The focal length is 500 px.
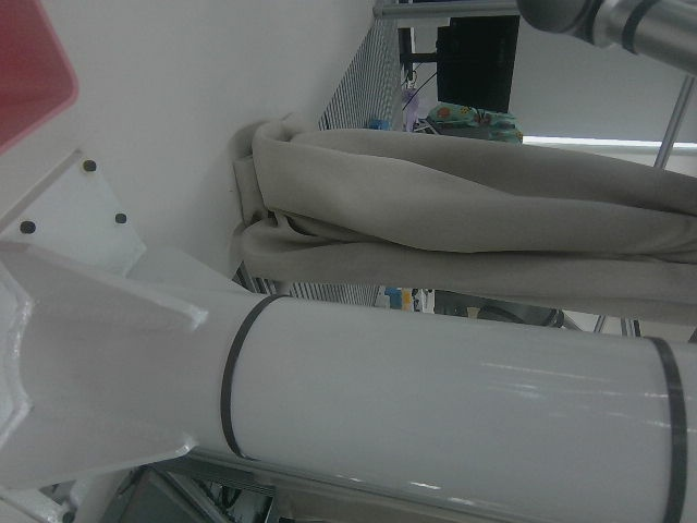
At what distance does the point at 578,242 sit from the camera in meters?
0.632

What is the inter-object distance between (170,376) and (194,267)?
0.158 meters

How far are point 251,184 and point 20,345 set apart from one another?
0.388m

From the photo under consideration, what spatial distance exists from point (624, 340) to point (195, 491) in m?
0.558

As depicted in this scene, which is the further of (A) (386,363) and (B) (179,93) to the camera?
(B) (179,93)

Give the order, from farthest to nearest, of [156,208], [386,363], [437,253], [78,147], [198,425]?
[437,253] → [156,208] → [78,147] → [198,425] → [386,363]

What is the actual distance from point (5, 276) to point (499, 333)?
0.338 meters

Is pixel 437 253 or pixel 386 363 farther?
pixel 437 253

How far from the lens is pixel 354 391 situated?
28.7 centimetres

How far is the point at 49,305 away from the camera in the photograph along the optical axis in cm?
35.5

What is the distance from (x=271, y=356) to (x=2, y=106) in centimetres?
21.6

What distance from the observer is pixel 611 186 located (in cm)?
65.3

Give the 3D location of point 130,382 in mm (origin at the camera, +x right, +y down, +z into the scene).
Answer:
(-145, 81, 330)

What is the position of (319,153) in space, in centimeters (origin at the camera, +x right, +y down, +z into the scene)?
(-3.9, -13.3, 63.0)

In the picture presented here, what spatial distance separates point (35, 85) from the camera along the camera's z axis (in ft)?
0.959

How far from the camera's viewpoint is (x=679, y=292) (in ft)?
1.979

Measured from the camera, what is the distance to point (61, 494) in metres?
0.431

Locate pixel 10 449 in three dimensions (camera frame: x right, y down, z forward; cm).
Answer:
(-24.6, 13.7, 36.0)

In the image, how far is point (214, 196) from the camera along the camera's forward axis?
631 millimetres

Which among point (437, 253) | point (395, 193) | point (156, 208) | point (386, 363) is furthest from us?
point (437, 253)

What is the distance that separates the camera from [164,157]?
1.736 ft

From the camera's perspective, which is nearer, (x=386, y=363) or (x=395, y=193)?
(x=386, y=363)

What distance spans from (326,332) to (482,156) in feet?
1.521
